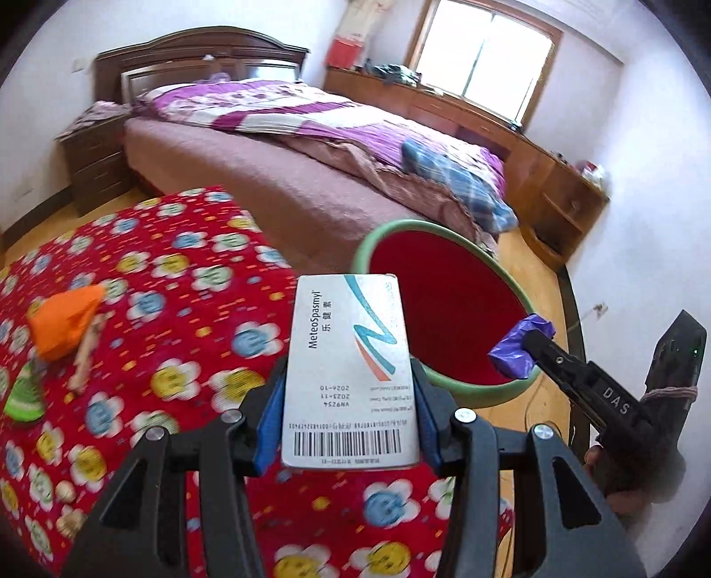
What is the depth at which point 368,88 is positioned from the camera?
2431 mm

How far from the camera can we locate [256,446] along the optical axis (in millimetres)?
65

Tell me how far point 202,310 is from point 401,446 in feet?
0.66

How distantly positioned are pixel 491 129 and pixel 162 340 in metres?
2.94

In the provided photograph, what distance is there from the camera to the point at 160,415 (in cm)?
14.3

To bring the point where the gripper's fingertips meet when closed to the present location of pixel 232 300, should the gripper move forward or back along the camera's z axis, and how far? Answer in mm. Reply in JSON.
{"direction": "forward", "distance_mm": 98}

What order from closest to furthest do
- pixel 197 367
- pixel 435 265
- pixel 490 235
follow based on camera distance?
pixel 197 367 < pixel 435 265 < pixel 490 235

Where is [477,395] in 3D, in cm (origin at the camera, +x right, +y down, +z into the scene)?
(10.5, 8.6, 20.3)

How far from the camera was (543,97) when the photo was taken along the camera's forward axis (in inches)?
70.75

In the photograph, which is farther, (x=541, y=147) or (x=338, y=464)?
(x=541, y=147)

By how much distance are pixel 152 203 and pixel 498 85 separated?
344.9 centimetres

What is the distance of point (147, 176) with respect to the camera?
1.00 metres

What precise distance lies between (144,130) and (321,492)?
1.57 metres

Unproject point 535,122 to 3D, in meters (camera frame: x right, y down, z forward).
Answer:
(1.974, -1.847, 2.021)

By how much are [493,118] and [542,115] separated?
0.59 meters

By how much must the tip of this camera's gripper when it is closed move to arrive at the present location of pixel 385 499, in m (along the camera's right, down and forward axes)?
(0.022, 0.102, 0.013)

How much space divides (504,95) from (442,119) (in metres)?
0.92

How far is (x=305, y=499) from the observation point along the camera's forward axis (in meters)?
0.14

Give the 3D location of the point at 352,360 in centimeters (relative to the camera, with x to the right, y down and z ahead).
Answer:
(0.0, 2.5, 10.0)

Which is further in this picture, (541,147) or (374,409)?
(541,147)

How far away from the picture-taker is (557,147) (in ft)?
6.59

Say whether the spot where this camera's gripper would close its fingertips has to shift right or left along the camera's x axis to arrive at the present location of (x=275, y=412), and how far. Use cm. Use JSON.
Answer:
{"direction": "left", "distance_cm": 2.5}

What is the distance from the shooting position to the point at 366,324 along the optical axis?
111 millimetres

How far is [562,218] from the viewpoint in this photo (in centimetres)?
181.3

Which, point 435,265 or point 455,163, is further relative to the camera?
point 455,163

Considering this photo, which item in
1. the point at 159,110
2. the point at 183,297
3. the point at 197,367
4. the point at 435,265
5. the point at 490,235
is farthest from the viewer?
the point at 159,110

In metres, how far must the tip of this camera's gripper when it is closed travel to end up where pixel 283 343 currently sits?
0.10
